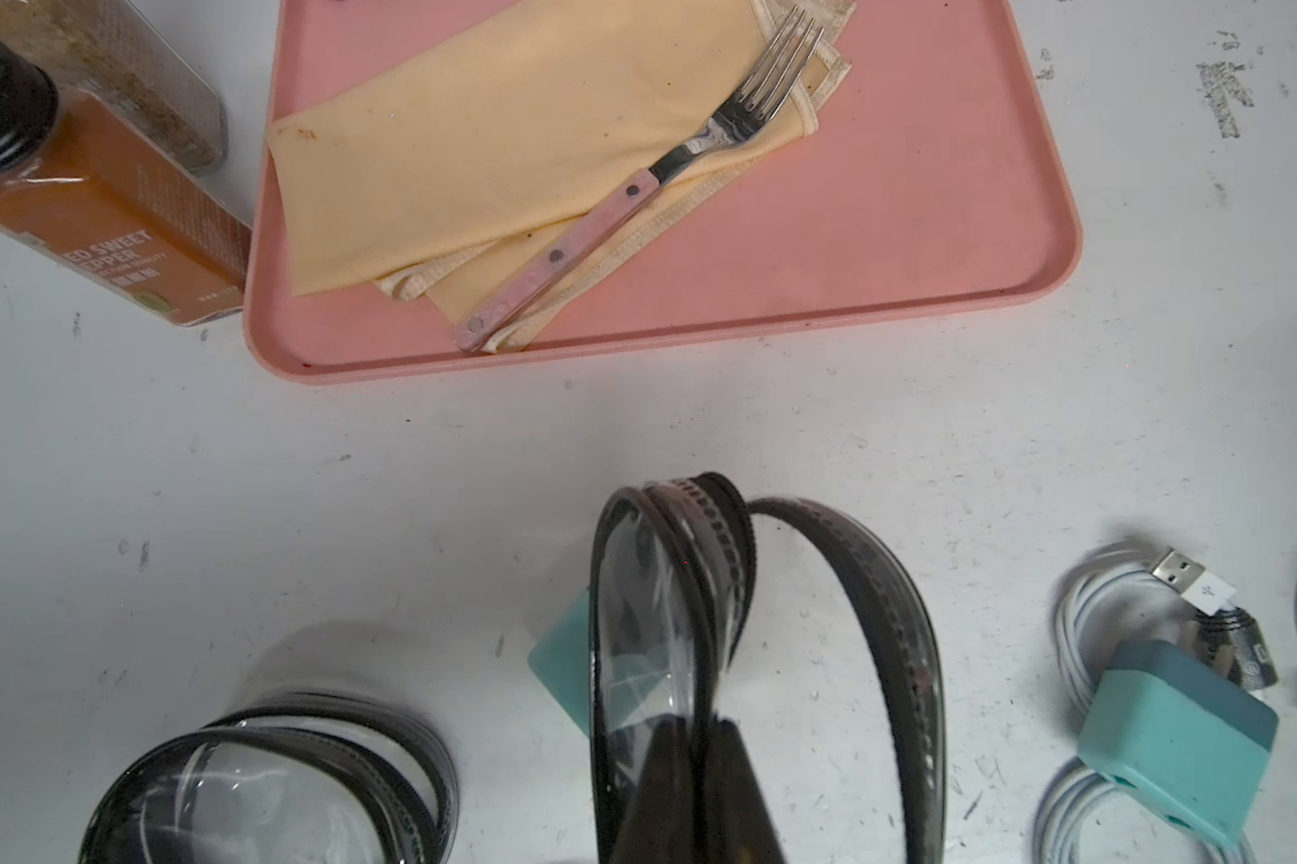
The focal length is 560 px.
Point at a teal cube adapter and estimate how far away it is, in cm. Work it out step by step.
Pixel: (1180, 736)
Endpoints: (1140, 802), (1223, 676)
Apparent size = √((1223 − 1140)² + (802 − 676)²) = 151 px
Real size ≈ 4.8 cm
Distance from the camera = focal length × real size ÷ apparent size = 560 × 4.8 ÷ 151 = 17.8 cm
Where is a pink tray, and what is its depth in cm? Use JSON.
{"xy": [911, 211], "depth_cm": 26.8}
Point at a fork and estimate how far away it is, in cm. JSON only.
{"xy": [752, 105], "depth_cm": 27.4}
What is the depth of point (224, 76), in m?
0.30
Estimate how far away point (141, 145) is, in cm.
20.9
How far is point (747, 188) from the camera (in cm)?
27.2
